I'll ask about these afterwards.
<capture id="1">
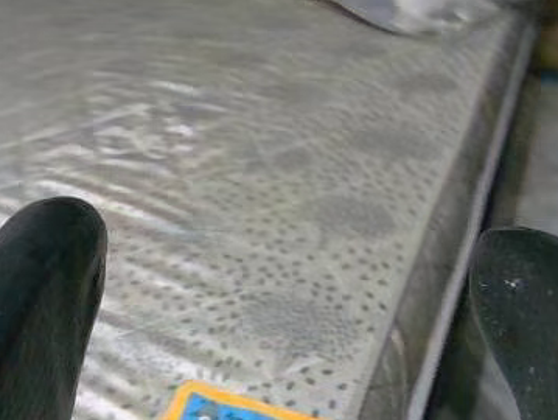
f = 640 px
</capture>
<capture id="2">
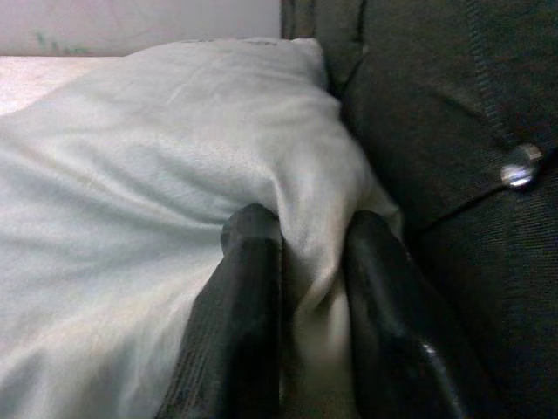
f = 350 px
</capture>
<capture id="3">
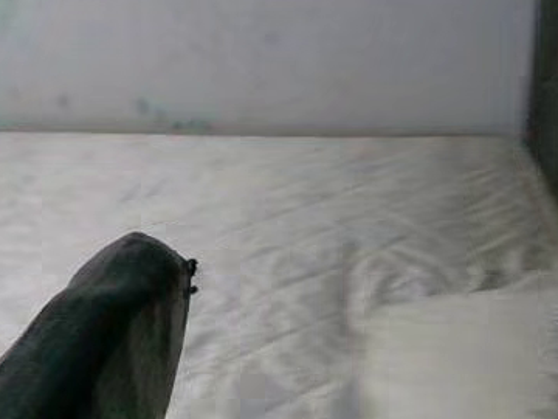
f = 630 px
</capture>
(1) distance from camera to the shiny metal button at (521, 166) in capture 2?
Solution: Approx. 0.160 m.
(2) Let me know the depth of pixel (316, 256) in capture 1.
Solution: Approx. 0.646 m.
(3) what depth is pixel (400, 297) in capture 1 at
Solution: Approx. 0.596 m.
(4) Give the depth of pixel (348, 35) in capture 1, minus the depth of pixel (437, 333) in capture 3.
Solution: 0.497 m.
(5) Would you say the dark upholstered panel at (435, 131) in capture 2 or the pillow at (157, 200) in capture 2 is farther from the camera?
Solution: The dark upholstered panel.
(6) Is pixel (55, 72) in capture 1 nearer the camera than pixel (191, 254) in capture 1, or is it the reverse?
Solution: Pixel (191, 254) in capture 1.
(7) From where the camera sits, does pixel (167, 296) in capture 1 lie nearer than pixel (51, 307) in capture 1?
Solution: No.
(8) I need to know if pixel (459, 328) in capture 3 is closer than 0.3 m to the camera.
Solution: No.
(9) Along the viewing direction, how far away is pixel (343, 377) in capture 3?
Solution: Approx. 0.722 m.
